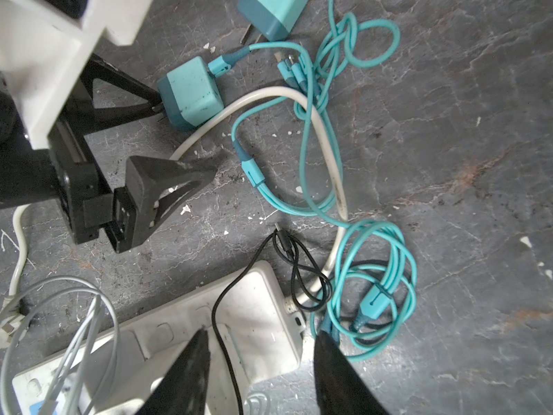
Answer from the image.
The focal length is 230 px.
### In this picture, how far from the camera is the surface at <535, 205>?
[A] 0.453 m
[B] 0.280 m
[C] 0.173 m
[C] 0.173 m

### Which one is deeper in the image, the surface at <49, 109> or the surface at <181, 121>?
[A] the surface at <181, 121>
[B] the surface at <49, 109>
[A] the surface at <181, 121>

### How much is the distance from the surface at <11, 179> to the surface at <49, 109>?
[A] 0.088 m
[B] 0.048 m
[C] 0.026 m
[D] 0.165 m
[B] 0.048 m

